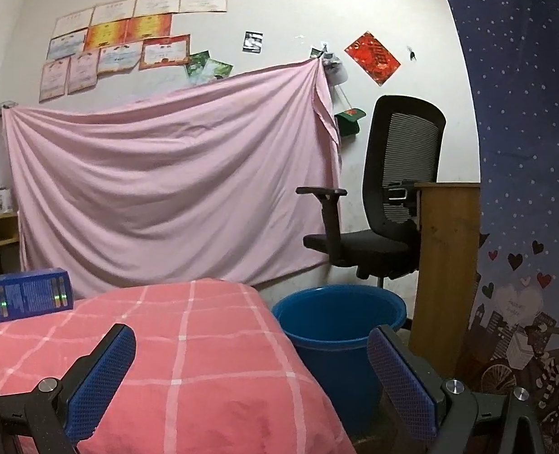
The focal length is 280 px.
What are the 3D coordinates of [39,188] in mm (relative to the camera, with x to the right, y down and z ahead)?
(-1191, -225, 1003)

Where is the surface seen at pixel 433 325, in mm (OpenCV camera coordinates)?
(482, 288, 722)

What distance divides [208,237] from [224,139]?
0.480 meters

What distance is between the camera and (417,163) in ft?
2.941

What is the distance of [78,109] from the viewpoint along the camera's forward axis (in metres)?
1.096

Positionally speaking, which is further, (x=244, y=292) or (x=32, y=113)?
(x=32, y=113)

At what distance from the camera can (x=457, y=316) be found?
2.077ft

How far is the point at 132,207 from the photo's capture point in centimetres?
116.9

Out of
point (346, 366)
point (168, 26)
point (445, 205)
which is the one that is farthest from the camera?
point (168, 26)

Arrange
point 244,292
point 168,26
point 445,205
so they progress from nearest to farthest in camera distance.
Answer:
point 244,292, point 445,205, point 168,26

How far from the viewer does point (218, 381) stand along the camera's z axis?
0.207 m

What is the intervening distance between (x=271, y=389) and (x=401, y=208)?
785 mm

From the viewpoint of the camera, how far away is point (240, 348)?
274 mm

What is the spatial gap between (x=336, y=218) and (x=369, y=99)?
1002mm

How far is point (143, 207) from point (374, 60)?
162.8 centimetres

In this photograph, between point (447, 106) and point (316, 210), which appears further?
point (447, 106)

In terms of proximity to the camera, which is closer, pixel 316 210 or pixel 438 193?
pixel 438 193

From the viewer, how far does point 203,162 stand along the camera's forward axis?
1251 mm

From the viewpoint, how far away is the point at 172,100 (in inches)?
46.79

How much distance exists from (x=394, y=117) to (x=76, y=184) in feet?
4.470

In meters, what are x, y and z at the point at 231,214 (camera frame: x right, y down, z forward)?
(-0.230, -0.060, 1.318)

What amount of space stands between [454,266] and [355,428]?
1.628 ft

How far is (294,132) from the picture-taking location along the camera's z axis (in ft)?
4.484
